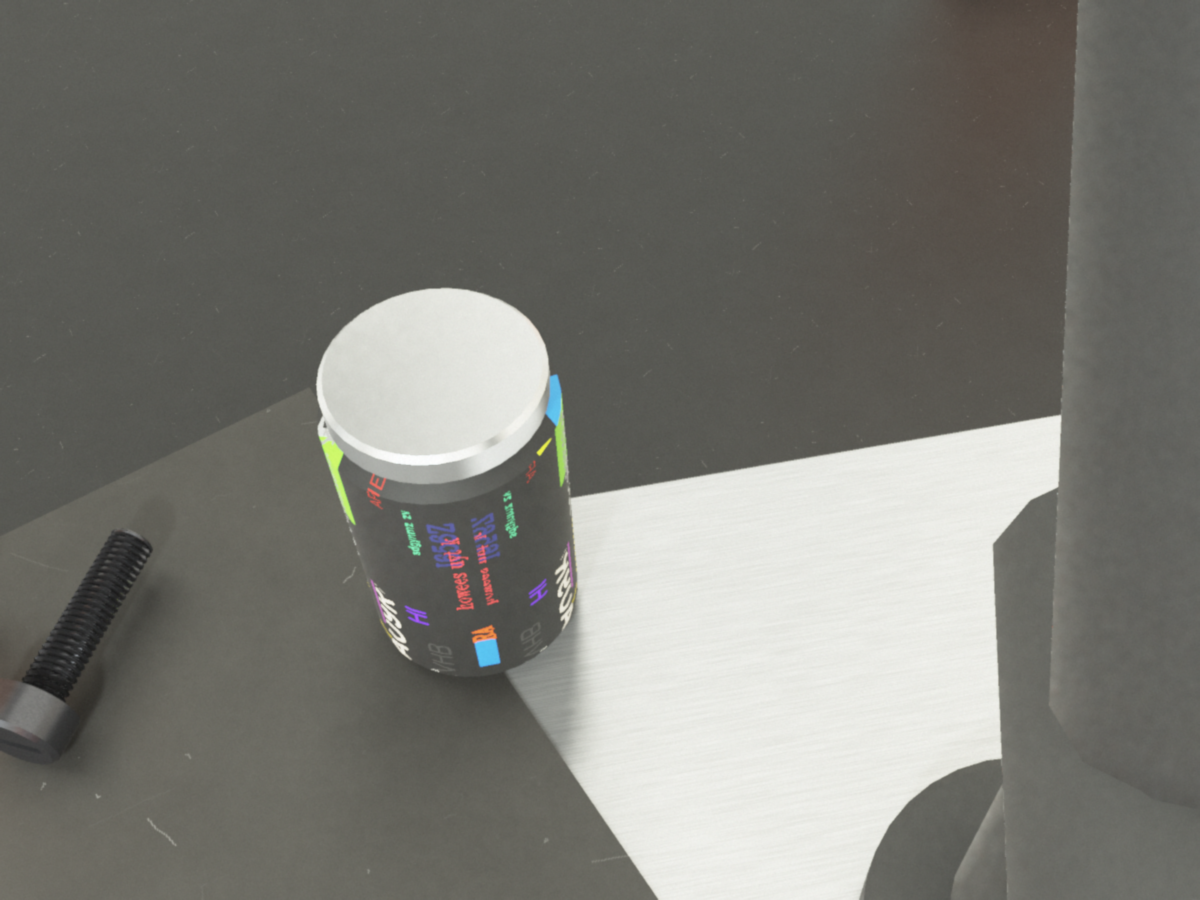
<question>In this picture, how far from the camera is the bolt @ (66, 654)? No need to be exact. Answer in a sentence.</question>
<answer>From where the picture was taken, the bolt @ (66, 654) is about 54 cm away.</answer>
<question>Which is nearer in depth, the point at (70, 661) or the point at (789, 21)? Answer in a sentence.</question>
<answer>When the point at (70, 661) and the point at (789, 21) are compared by distance to the camera, the closer is the point at (70, 661).</answer>
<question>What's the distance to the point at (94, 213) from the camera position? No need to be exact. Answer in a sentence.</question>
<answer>The camera is separated from the point at (94, 213) by 213 cm.</answer>
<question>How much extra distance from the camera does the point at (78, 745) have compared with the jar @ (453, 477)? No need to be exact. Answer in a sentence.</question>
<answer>In this image, the point at (78, 745) is behind the jar @ (453, 477) by roughly 10 cm.</answer>
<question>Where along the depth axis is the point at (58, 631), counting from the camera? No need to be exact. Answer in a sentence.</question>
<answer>Along the camera's viewing axis, the point at (58, 631) is 54 cm out.</answer>
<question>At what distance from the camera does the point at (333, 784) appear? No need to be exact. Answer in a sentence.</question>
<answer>The distance from the camera to the point at (333, 784) is 53 cm.</answer>
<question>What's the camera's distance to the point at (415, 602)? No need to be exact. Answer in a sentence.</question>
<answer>The distance from the camera to the point at (415, 602) is 51 cm.</answer>
